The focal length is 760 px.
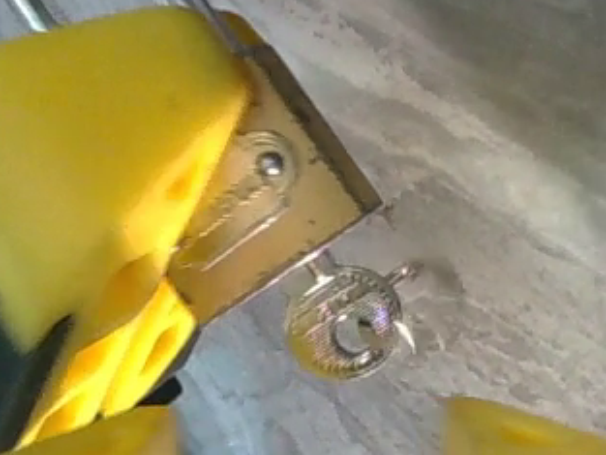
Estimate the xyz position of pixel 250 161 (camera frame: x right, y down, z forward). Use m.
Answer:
(-0.007, -0.008, 0.096)

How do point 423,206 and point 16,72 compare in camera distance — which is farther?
point 423,206

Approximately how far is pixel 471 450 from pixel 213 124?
46 millimetres

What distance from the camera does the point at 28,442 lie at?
9.3cm

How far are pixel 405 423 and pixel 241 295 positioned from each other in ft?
0.226

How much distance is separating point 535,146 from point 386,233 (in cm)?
4.3

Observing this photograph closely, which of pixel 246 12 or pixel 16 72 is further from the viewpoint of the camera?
pixel 246 12

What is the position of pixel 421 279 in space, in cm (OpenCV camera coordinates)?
(2.1, 0.9, 13.4)

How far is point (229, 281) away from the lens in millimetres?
100

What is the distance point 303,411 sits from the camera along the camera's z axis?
0.657ft

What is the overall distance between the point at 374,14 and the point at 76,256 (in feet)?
0.211

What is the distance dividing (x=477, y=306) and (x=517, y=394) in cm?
1.4

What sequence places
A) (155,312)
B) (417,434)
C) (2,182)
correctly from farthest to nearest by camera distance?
(417,434) → (155,312) → (2,182)

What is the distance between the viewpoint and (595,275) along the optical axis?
0.098m

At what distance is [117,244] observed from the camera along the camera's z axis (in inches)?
3.33

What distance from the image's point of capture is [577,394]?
0.355 feet

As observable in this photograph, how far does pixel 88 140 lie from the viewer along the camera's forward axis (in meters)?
0.085

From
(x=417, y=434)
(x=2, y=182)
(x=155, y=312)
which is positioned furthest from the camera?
(x=417, y=434)

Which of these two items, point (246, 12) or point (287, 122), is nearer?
point (287, 122)

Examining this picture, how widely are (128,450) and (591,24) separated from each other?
0.069m

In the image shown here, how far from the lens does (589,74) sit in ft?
0.289

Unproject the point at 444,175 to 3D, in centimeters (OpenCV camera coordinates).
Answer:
(2.2, -0.8, 11.8)

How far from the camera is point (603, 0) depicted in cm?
8.3
